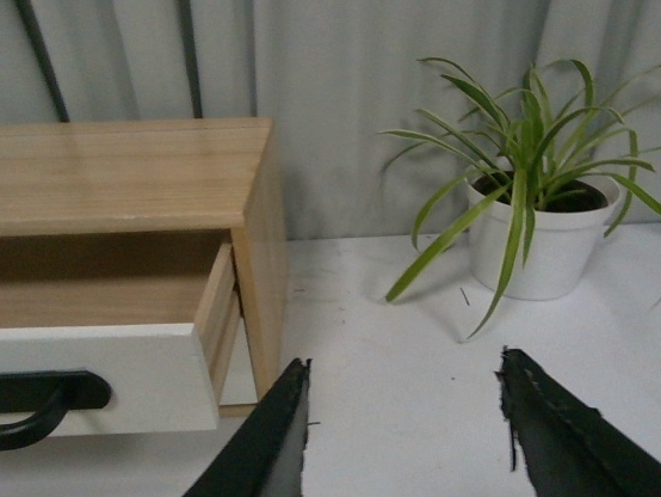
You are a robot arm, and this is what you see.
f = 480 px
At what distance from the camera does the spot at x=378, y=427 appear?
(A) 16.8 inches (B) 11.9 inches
(A)
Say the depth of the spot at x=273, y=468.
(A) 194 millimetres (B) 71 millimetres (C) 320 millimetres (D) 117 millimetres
(B)
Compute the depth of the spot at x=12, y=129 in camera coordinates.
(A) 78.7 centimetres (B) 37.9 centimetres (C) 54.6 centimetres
(C)
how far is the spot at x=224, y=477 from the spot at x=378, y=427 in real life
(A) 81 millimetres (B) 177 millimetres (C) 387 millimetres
(C)
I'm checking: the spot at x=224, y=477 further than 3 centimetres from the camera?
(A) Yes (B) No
(A)
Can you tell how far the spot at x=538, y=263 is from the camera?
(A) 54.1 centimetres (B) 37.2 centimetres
(A)
